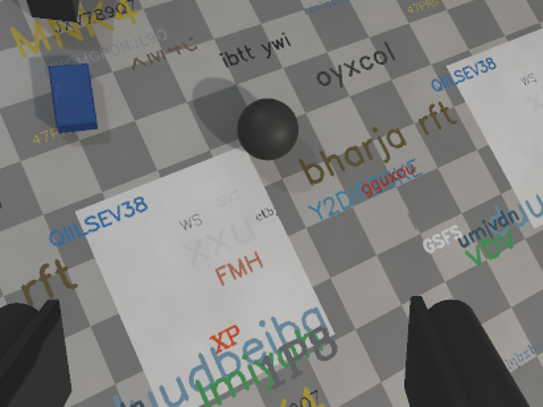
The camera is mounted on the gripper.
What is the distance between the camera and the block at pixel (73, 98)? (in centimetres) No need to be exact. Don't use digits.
Forty centimetres.
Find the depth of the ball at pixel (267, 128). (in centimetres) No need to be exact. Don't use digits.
Forty centimetres.
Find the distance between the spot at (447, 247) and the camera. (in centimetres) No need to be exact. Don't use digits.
Forty-four centimetres.
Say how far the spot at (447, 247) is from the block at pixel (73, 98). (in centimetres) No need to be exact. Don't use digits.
Twenty-nine centimetres.
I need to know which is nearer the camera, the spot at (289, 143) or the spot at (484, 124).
The spot at (289, 143).
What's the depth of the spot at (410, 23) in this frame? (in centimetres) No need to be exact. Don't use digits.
Forty-nine centimetres.
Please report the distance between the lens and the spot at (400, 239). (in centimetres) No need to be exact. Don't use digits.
Forty-four centimetres.
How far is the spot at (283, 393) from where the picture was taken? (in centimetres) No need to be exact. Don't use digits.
Forty centimetres.
